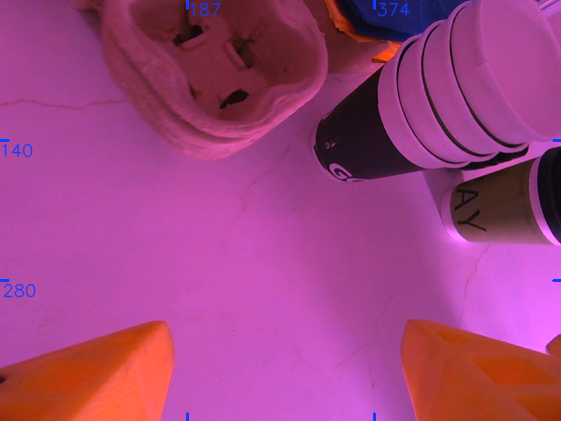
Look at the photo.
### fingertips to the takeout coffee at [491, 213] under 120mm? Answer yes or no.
no

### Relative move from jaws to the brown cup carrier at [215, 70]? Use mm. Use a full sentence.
Using the gripper's own axes, the move from the fingertips to the brown cup carrier at [215, 70] is 44mm left, 57mm up and 163mm forward.

